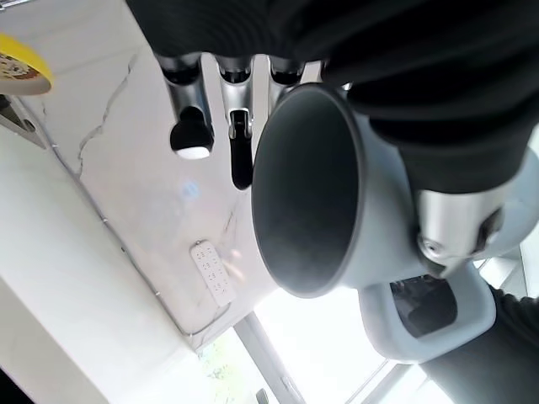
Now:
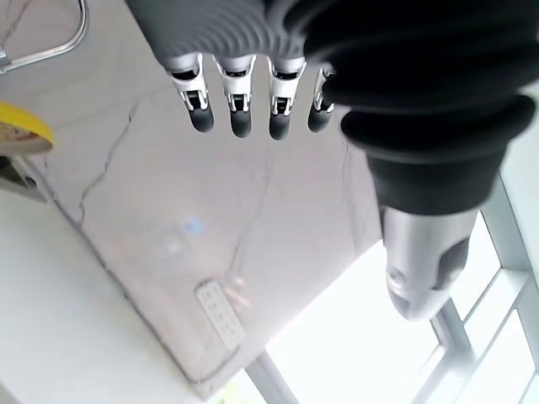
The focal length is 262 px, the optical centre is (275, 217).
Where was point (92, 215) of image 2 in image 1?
[90, 167]
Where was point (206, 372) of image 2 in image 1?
[198, 326]
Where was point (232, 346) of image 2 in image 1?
[222, 304]
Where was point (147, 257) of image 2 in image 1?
[144, 214]
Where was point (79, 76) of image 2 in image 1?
[79, 22]
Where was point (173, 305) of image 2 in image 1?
[169, 262]
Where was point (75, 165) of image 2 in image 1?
[73, 115]
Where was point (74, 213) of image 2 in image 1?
[72, 164]
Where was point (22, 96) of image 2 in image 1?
[21, 40]
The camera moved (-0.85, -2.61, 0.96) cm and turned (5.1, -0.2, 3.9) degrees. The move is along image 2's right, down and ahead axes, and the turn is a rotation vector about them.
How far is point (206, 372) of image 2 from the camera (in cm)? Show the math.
Match in image 1: (198, 326)
Lens distortion: small
With the camera's turn undone = (198, 326) rotated by (-5.1, 0.2, -3.9) degrees = (204, 360)
Shift in y = 360 - 372 = -12 px
Pixels from centre = 360 - 217 = 143 px
Depth = (focal length · move down - pixels from centre · move ahead) / shift = (262 · (-2.61) - 143 · 0.96) / (-12) = (-683.82 - 137.28) / (-12) = -821.1 / (-12) = 68.4 cm
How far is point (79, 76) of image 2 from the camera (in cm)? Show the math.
Match in image 1: (79, 22)
Lens distortion: small
With the camera's turn undone = (79, 22) rotated by (-5.1, 0.2, -3.9) degrees = (80, 69)
Shift in y = 69 - 76 = -7 px, too small to triangulate
Depth ≈ 64.8 cm
